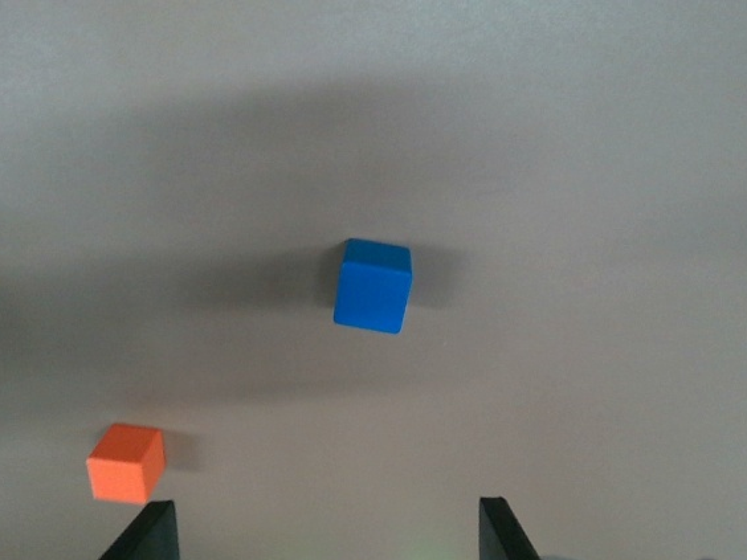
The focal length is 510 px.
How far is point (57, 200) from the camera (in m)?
0.389
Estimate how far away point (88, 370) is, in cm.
46.4
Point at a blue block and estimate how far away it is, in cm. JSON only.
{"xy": [375, 281], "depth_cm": 35.6}
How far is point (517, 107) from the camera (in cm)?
34.2
